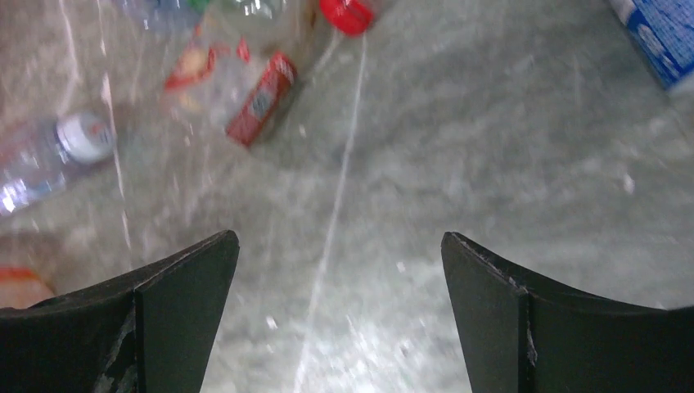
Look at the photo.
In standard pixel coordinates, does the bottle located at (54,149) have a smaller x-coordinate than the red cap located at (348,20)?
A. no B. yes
B. yes
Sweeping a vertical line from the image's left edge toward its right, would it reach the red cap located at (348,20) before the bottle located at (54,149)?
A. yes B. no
B. no
